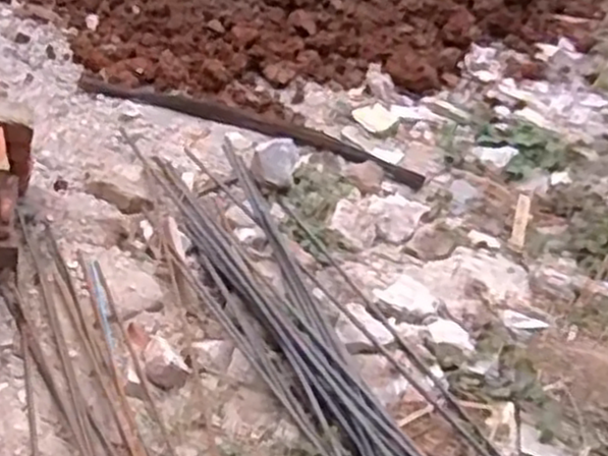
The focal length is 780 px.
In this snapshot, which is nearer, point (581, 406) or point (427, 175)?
point (581, 406)

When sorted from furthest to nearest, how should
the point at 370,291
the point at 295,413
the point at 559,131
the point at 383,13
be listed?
the point at 383,13, the point at 559,131, the point at 370,291, the point at 295,413

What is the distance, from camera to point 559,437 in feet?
4.063

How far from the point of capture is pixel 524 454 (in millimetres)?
1196

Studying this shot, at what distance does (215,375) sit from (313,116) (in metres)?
0.872

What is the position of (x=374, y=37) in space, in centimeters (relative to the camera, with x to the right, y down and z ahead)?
(19.1, -53.0, 221.6)

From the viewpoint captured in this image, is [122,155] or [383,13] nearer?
[122,155]

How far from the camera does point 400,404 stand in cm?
123.6

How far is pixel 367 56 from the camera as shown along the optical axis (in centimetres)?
215.7

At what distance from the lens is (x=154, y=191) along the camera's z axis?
1531mm

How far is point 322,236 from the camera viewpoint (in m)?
1.564

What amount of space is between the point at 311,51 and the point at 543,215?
0.778 meters

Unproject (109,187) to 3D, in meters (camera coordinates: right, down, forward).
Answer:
(-0.381, -0.079, 1.503)

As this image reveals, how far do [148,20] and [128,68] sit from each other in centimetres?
24.3

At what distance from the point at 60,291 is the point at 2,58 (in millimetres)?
887

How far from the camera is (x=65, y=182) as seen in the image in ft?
4.983

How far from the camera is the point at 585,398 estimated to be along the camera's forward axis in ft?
4.306

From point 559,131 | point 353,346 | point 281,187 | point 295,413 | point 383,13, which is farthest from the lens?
point 383,13

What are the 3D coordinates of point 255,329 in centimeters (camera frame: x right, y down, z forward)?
(-8.4, 17.2, 131.8)

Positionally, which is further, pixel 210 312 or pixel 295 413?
pixel 210 312

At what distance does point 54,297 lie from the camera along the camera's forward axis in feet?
4.161

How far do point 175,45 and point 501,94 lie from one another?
89.1cm

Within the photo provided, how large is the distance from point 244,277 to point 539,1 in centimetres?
169.9
